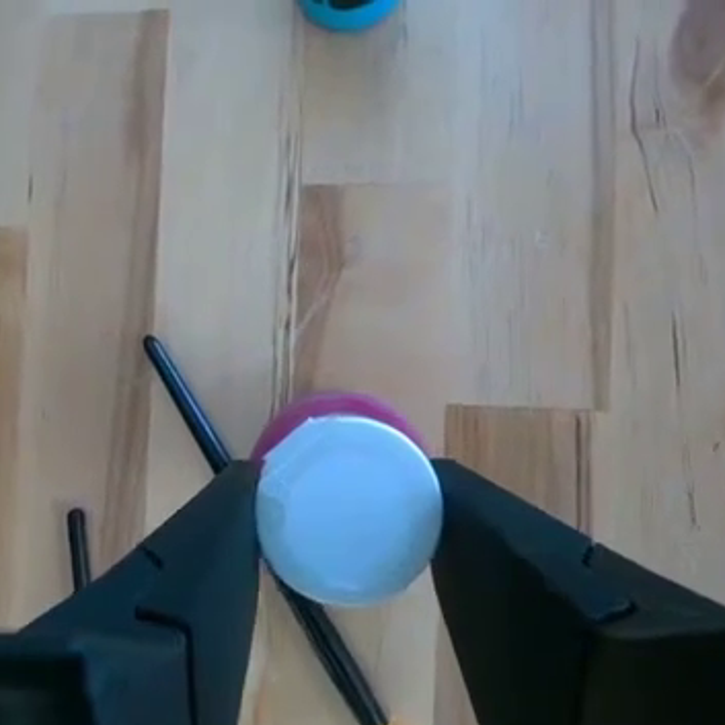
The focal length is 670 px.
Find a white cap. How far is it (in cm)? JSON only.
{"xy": [350, 502], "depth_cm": 9.4}
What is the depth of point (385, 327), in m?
0.193
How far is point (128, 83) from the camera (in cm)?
20.9
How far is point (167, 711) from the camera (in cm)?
5.0
